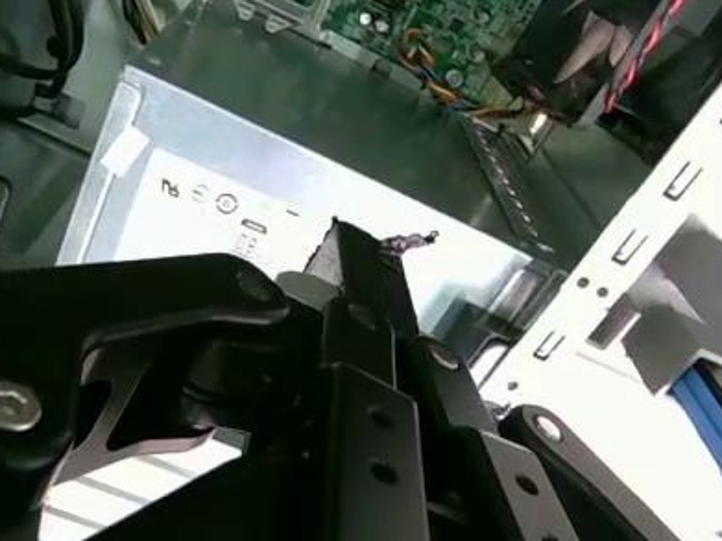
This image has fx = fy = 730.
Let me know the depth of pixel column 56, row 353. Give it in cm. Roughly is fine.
8 centimetres

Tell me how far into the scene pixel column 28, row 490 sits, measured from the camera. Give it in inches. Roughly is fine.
3 inches

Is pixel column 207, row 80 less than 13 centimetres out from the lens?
No

